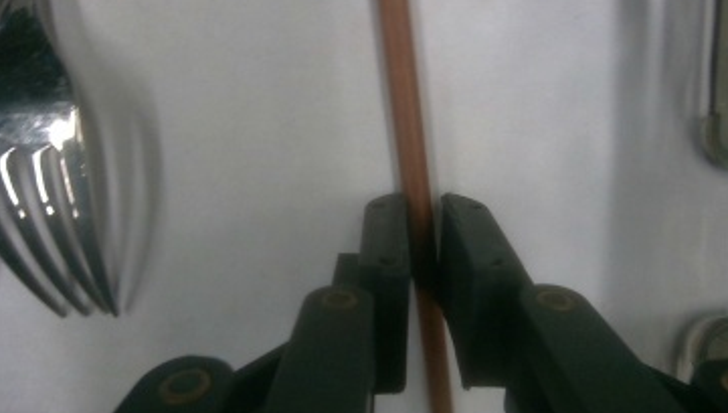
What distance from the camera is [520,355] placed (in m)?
0.07

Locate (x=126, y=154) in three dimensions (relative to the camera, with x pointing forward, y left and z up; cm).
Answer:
(10.6, 5.6, 1.2)

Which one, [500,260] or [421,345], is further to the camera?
[421,345]

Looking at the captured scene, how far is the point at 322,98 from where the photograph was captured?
0.10 m

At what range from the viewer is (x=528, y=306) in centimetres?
6.5

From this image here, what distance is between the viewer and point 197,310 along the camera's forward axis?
0.11 metres

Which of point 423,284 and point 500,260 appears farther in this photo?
point 423,284

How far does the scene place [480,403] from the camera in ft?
0.38

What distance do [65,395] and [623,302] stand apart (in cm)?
14.6

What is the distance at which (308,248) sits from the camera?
11.0cm

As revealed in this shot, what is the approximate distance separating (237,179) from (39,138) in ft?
0.13

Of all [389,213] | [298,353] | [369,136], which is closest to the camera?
[298,353]

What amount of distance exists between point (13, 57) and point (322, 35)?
6.2 cm

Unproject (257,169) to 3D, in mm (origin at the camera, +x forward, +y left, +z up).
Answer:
(107, 25, 9)

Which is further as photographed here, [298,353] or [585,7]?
[585,7]

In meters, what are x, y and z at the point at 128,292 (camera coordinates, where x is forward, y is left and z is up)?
(0.111, 0.058, -0.021)

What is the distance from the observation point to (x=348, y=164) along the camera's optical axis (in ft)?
0.35

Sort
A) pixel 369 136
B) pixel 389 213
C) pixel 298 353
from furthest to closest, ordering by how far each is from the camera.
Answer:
pixel 369 136 > pixel 389 213 > pixel 298 353

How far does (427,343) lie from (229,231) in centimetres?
5.4

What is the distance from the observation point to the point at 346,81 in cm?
10.4

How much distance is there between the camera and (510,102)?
0.10 metres

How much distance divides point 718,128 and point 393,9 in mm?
83

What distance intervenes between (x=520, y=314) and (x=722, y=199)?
3.33 inches
